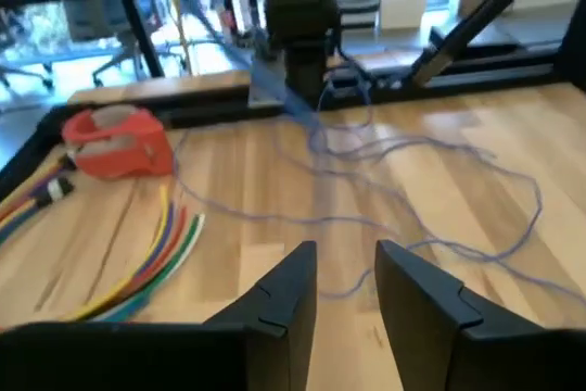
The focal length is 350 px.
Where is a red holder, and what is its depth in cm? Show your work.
Position in the image: (141, 158)
Edge pixels: (70, 145), (167, 143)
Size in the image = √((167 − 70)² + (145 − 143)²) = 97 px
Physical size ≈ 11.3 cm
Depth = focal length × physical size / size in the image = 350 × 11.3 / 97 = 40.8 cm
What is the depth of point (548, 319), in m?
0.257
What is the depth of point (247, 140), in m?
0.468
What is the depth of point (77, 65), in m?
3.287
